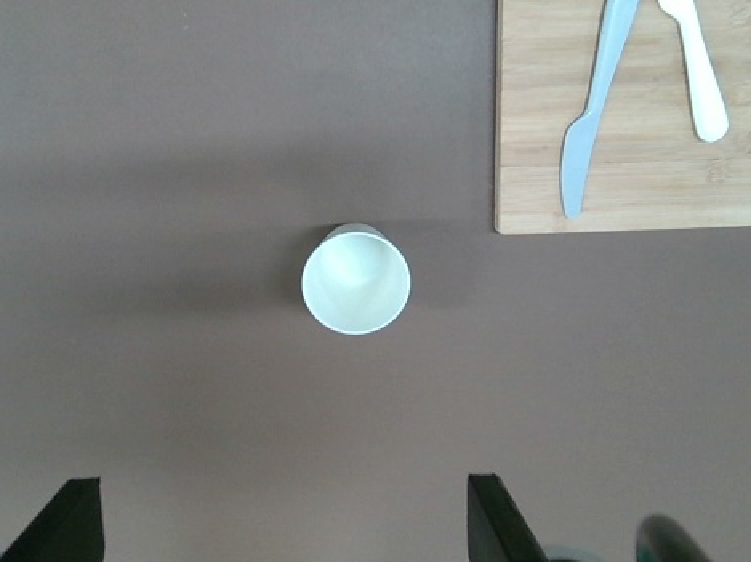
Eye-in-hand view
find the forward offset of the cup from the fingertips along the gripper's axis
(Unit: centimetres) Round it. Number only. 34
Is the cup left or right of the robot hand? right
